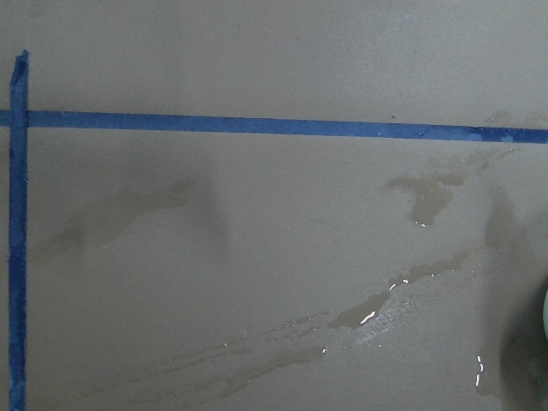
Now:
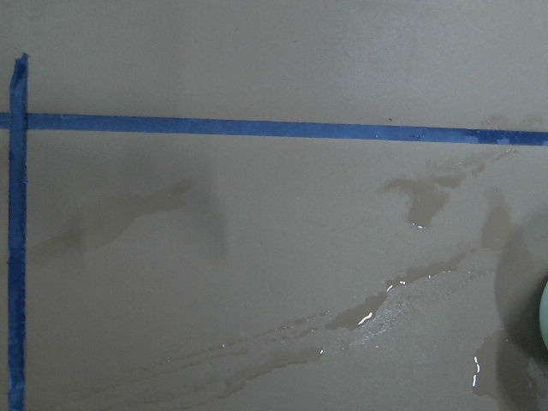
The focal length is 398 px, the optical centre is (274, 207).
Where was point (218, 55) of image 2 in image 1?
[220, 52]
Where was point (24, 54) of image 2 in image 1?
[24, 51]
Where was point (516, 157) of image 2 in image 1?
[520, 155]
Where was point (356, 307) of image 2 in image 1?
[359, 306]
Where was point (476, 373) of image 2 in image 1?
[479, 373]
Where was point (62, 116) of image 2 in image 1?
[62, 113]
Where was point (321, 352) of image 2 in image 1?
[324, 351]
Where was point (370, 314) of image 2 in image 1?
[372, 313]
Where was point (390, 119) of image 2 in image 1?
[393, 117]
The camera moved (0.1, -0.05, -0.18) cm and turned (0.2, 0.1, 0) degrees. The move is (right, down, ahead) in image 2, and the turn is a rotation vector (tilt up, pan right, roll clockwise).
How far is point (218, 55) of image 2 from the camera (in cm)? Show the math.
Same point in image 1: (220, 52)
Lens distortion: small
With the camera's turn undone = (220, 52) rotated by (-0.2, -0.1, 0) degrees = (219, 54)
Disparity in x = 219 - 218 = 1 px, too small to triangulate
Estimated depth ≈ 25.9 cm
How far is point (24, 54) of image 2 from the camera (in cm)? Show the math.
Same point in image 1: (24, 51)
Lens distortion: small
With the camera's turn undone = (24, 51) rotated by (-0.2, -0.1, 0) degrees = (23, 52)
Disparity in y = 52 - 54 = -2 px, too small to triangulate
Estimated depth ≈ 24.4 cm
